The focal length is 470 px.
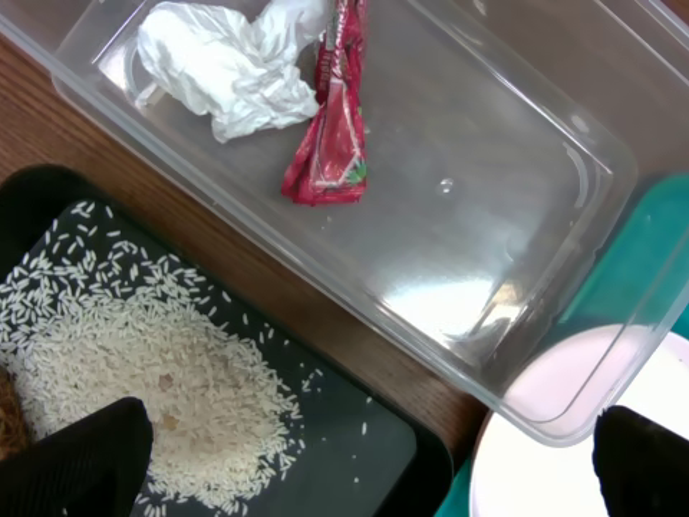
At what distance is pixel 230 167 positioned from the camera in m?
0.281

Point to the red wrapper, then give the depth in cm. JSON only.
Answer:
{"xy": [330, 137], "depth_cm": 25.1}

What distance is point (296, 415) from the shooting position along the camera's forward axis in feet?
0.898

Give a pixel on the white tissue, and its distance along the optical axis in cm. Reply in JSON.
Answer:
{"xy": [224, 72], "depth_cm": 22.4}

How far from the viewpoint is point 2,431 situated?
0.799 ft

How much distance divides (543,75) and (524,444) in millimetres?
231

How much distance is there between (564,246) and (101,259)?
0.917 ft

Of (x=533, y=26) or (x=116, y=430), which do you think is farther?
(x=533, y=26)

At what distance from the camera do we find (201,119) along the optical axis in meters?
0.280

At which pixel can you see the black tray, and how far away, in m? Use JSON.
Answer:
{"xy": [388, 430], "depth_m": 0.277}

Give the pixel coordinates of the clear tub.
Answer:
[661, 158]

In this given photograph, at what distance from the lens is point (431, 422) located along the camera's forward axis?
0.282 m

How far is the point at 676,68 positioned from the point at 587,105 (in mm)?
73

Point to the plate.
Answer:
[661,417]

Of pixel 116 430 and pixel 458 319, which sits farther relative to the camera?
pixel 458 319

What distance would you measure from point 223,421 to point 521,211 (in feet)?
0.723

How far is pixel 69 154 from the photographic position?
278 mm

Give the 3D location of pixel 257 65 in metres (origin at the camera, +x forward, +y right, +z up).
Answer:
(0.234, -0.043, 0.095)

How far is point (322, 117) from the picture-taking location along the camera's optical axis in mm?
250

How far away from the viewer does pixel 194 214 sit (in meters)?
0.280

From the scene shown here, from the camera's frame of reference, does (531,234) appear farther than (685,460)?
Yes

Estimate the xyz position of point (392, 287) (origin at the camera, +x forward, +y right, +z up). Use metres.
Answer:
(0.283, 0.030, -0.018)
